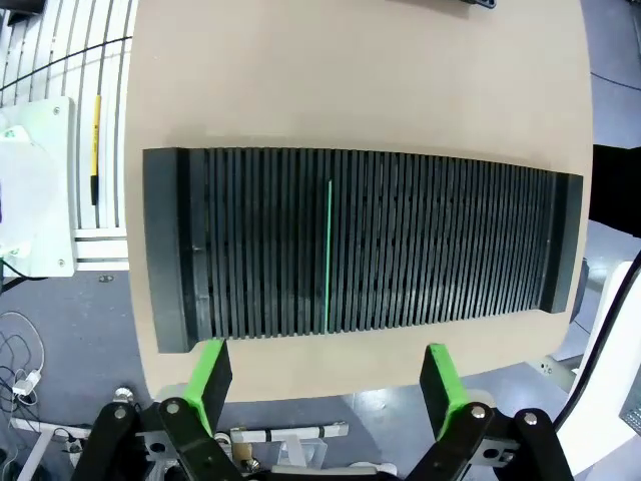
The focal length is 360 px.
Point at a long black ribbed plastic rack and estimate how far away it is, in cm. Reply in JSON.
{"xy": [272, 243], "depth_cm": 31.8}
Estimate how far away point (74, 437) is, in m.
1.226
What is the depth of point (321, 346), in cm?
37.3
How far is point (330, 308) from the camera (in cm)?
34.4
